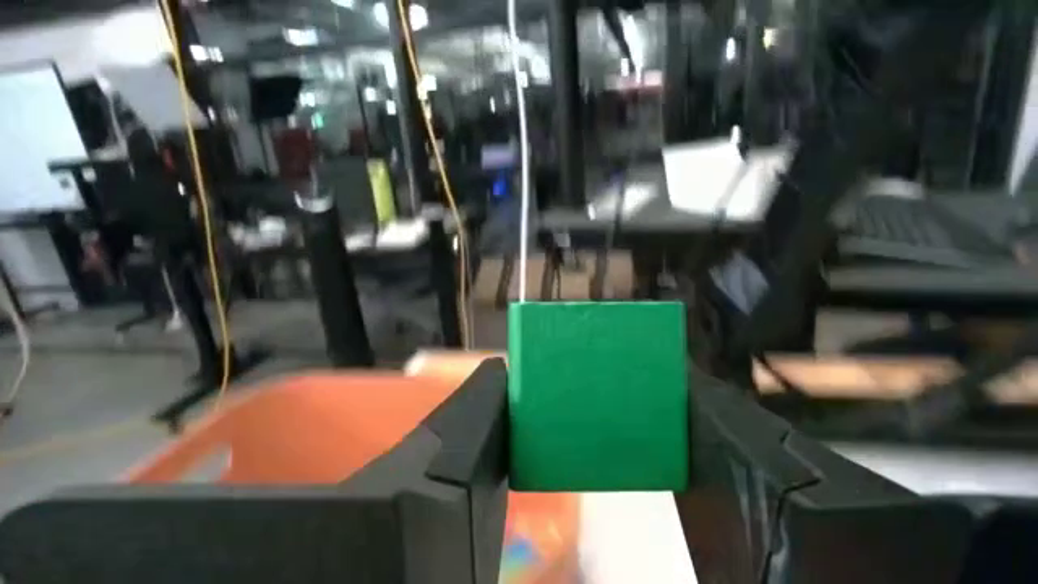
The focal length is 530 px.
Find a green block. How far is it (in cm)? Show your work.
Pixel: (596, 351)
Opposite edges: (598, 302), (598, 490)
Span in pixels = 490 − 302 = 188 px
Physical span ≈ 3.1 cm
Depth = focal length × physical span ÷ span in pixels = 530 × 3.1 ÷ 188 = 8.7 cm
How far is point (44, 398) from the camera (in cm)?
275.2
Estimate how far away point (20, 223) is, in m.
3.667
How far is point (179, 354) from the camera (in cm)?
312.7
